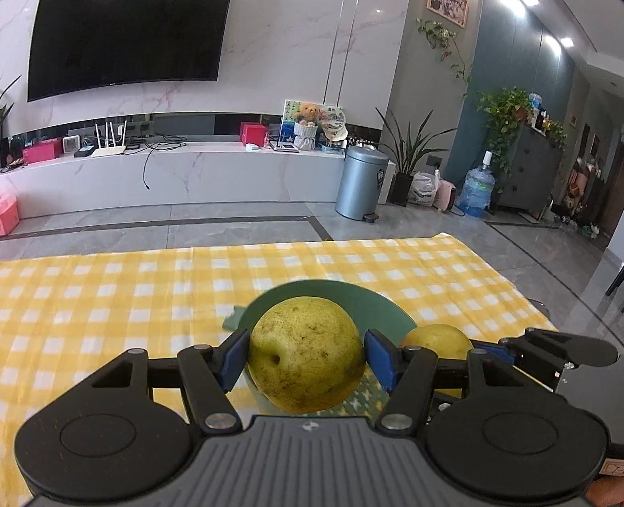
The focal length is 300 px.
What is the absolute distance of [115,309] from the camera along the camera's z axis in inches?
13.60

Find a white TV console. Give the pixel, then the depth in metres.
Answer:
(188, 171), 1.477 metres

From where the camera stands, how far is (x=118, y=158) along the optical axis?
1272 mm

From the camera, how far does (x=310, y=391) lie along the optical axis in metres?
0.117

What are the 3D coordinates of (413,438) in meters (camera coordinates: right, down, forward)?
(0.022, 0.040, 0.054)

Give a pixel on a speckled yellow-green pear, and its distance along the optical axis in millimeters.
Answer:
[305,352], 118 millimeters

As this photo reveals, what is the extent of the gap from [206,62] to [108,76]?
0.566 metres

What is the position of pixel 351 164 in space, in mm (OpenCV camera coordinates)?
(222, -500, 1631)

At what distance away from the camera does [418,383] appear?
0.075 meters

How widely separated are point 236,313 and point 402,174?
199.3 cm

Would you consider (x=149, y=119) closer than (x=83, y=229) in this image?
No

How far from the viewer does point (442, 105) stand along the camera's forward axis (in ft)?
6.710

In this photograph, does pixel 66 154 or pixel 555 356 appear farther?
pixel 66 154

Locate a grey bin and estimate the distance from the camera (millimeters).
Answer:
(361, 183), 1637 millimeters

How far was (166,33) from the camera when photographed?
113.0 cm

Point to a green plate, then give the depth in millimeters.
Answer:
[373,308], 352 millimeters

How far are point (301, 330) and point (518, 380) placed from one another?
3.41 inches

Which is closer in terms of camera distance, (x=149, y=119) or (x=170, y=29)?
(x=170, y=29)

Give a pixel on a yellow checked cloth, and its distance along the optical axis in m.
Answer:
[108, 300], 0.357 m

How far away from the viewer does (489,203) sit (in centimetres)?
247.1

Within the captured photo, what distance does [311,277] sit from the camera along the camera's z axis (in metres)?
0.494

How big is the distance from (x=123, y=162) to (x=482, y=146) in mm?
2828
